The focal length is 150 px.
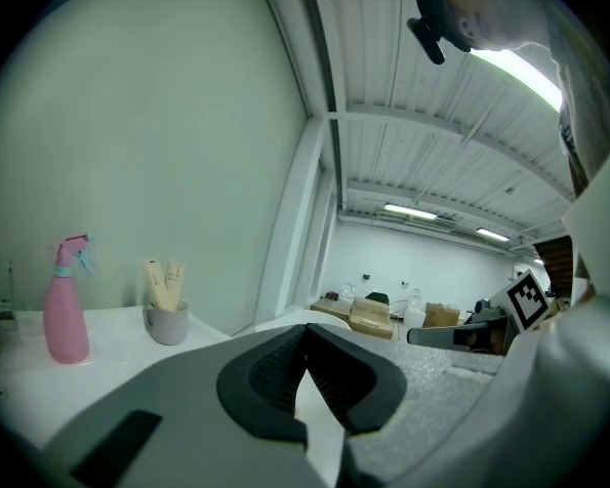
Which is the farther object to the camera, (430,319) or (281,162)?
(430,319)

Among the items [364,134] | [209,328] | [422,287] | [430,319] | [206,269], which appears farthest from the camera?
[422,287]

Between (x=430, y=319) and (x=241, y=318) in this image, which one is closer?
(x=241, y=318)

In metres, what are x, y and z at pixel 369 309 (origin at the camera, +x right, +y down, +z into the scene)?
(0.980, 0.993, 2.145)

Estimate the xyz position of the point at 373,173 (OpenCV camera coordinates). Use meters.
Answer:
(1.367, -1.409, 2.786)

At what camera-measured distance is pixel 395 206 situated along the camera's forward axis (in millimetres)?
3104

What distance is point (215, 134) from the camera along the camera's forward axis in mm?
572

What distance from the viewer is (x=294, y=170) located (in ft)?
4.530

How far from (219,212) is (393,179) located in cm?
322.0

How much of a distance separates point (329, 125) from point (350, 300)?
3902 millimetres

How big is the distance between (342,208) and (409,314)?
11.411 feet

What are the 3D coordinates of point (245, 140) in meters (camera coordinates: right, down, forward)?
(-0.342, -0.592, 0.764)

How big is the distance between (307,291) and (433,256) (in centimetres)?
422.4

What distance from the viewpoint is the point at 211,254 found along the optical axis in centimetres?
71.9

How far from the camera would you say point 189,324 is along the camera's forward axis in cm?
36.8

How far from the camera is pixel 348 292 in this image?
402.8 centimetres

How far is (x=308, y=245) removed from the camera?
2.316 metres

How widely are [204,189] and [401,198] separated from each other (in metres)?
3.533

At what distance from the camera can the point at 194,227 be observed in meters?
0.595

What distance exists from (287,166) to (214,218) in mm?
908

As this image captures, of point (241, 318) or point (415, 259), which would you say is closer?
point (241, 318)

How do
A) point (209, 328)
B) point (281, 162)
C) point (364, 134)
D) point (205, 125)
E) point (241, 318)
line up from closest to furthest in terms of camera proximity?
point (209, 328) < point (205, 125) < point (241, 318) < point (281, 162) < point (364, 134)

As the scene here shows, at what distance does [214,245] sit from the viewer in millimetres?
729
